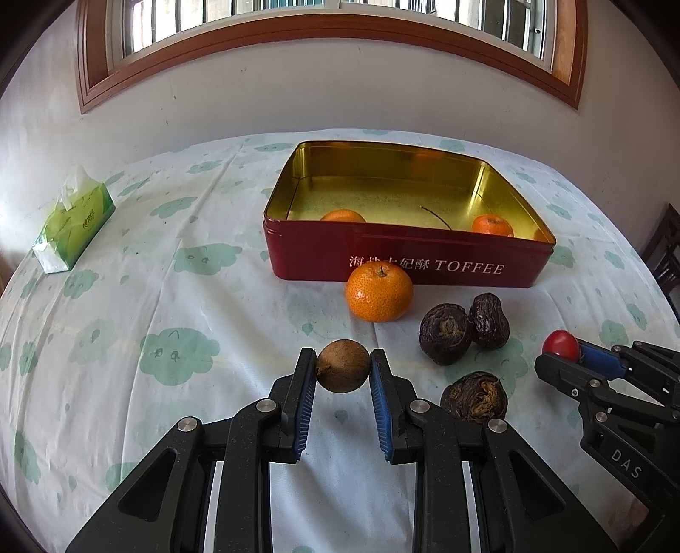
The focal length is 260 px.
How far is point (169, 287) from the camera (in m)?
0.18
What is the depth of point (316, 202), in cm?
26.5
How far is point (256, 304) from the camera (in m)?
0.18
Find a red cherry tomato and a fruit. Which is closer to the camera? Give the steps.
Red cherry tomato: at (560, 342), depth ≈ 11.9 cm
Fruit: at (378, 289), depth ≈ 15.1 cm
Depths: 11.9 < 15.1
Closer to the camera: red cherry tomato
